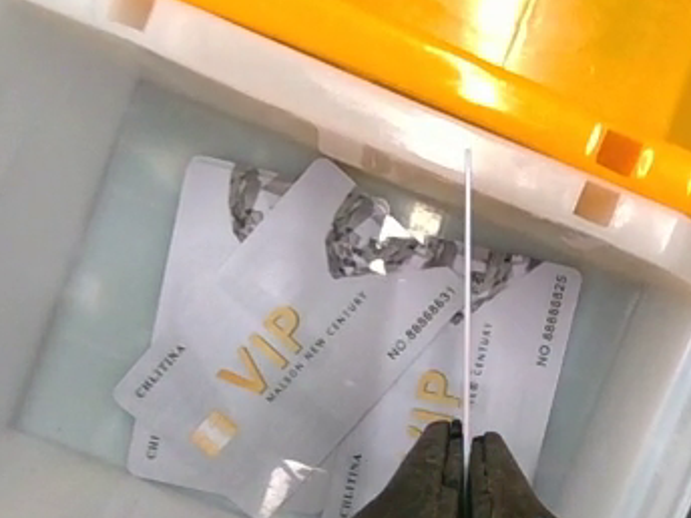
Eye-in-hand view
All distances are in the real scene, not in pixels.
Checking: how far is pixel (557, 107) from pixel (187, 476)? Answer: About 14.3cm.
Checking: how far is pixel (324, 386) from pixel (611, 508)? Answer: About 8.2cm.
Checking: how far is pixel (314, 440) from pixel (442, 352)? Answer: About 4.2cm.
